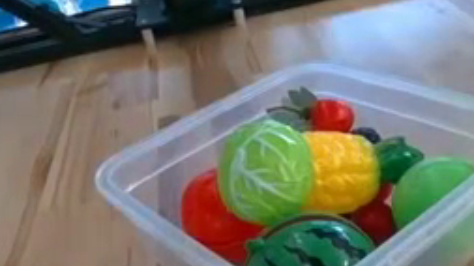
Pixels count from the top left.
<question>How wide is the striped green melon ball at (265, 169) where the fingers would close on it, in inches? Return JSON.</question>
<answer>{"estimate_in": 2}</answer>
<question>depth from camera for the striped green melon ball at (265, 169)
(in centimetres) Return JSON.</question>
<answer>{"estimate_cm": 28}</answer>
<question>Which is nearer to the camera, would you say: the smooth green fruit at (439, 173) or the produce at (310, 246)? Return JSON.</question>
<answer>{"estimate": "produce"}</answer>
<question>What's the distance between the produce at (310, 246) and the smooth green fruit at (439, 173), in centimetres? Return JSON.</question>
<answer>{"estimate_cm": 10}</answer>
